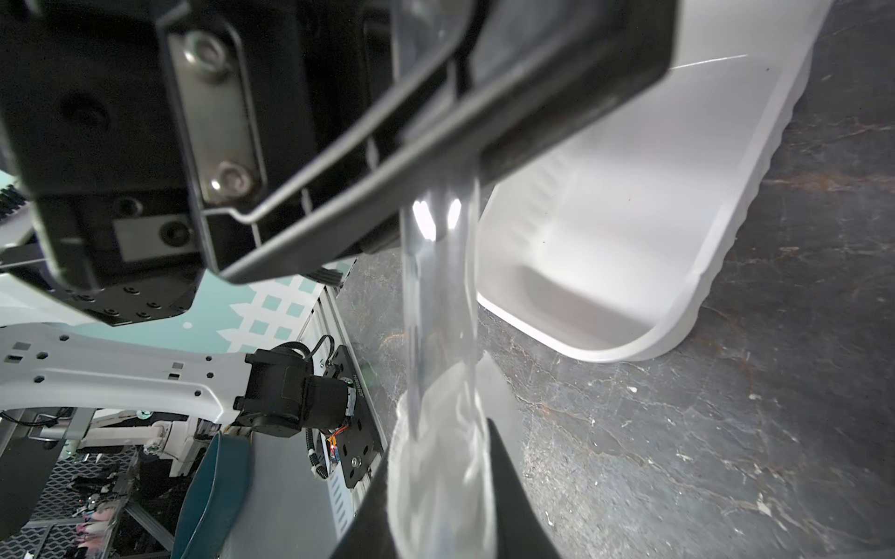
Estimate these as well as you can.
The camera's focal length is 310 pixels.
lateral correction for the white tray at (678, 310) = right
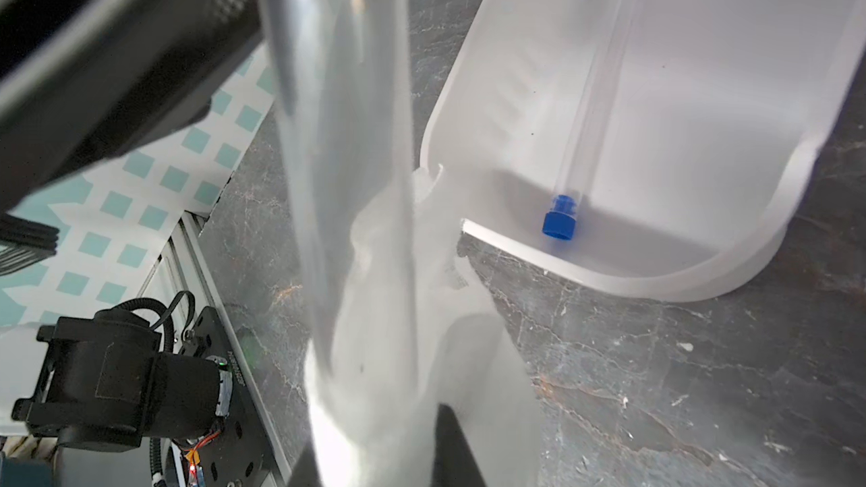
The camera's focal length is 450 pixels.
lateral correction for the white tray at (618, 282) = right
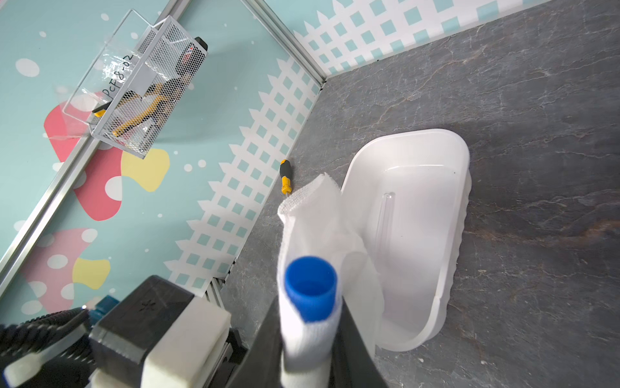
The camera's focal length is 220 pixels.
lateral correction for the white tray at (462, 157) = right
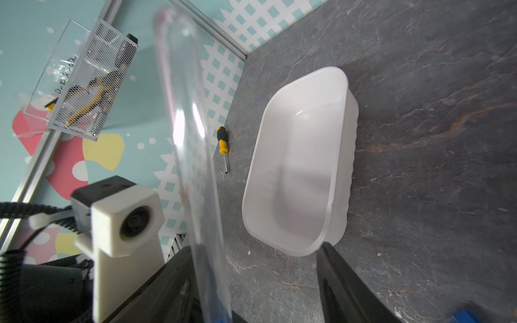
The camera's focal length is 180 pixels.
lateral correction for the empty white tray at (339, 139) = right
